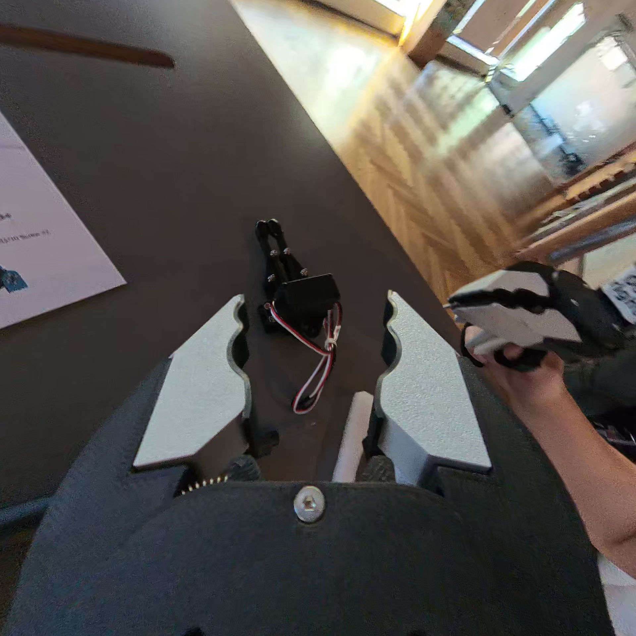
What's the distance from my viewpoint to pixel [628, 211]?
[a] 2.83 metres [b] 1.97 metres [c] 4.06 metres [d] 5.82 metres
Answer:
[a] 2.83 metres
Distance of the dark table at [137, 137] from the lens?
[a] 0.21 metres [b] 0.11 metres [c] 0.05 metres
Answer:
[a] 0.21 metres
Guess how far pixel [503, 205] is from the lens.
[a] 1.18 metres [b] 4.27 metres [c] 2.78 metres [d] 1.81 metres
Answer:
[b] 4.27 metres
